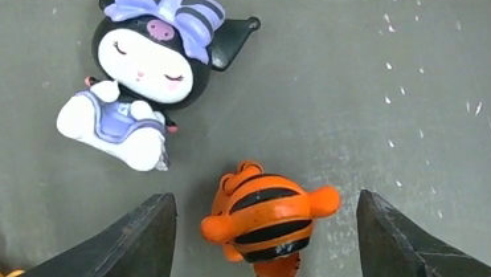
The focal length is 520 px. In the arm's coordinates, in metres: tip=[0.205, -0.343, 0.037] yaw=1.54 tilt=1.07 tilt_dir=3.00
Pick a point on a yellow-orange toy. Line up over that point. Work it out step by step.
Yellow-orange toy: pixel (261, 218)
Going straight down, the gripper lands at: (264, 206)
Offset right in the image: about -0.005 m
Offset up in the image: about -0.004 m
Image right, in the arm's axes = (cos(yaw), sin(yaw)) = (cos(1.54), sin(1.54)) = (0.031, 1.000)
Image up, in the arm's axes = (-sin(yaw), cos(yaw)) = (-1.000, 0.031)
Move = offset right * image right + offset up * image up = -0.005 * (0.031, 1.000) + (-0.004) * (-1.000, 0.031) = (0.004, -0.005) m
Target = tip + move = (0.205, -0.343) + (0.004, -0.005) = (0.209, -0.348) m
Length of the move = sqrt(0.004^2 + (-0.005)^2) = 0.006 m
Lined up already (within 0.02 m)? 0.006 < 0.02, so yes
